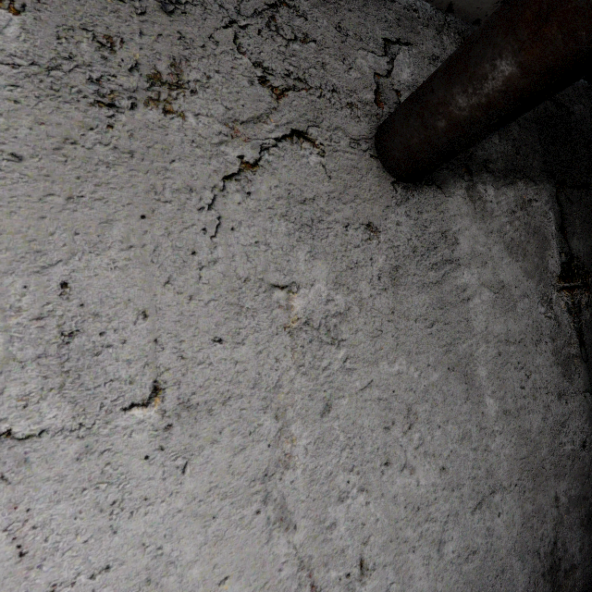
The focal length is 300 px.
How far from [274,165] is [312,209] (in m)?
0.40

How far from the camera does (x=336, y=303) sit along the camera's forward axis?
2.10 m

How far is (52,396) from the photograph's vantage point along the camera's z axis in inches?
54.6

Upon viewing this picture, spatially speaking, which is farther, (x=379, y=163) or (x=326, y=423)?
(x=379, y=163)

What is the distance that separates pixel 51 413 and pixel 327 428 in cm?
149

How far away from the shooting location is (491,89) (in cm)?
169

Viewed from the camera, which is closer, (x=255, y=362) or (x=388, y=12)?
(x=255, y=362)

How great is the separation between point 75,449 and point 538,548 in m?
3.72

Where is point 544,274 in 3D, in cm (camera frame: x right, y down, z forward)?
(273, -24, 325)

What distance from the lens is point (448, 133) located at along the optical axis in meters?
2.00

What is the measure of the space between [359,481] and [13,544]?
70.4 inches

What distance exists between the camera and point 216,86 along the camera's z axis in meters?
1.95

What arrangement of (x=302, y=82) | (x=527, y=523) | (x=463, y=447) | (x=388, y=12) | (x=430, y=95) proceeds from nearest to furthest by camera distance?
1. (x=430, y=95)
2. (x=302, y=82)
3. (x=463, y=447)
4. (x=527, y=523)
5. (x=388, y=12)

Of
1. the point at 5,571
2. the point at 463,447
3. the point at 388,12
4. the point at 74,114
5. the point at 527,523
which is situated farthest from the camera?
the point at 388,12

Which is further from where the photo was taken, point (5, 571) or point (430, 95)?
point (430, 95)

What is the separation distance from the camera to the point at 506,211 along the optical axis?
10.2 ft

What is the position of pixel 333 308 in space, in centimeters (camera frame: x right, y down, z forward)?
(26, 9, 208)

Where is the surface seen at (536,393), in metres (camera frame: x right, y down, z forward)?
(2.35, 0.95, 2.90)

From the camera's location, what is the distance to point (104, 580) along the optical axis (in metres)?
1.37

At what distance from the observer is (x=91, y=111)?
1.62 m

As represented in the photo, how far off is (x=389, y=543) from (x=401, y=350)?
4.28ft

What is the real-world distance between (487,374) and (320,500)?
72.9 inches

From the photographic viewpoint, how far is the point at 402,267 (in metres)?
2.41
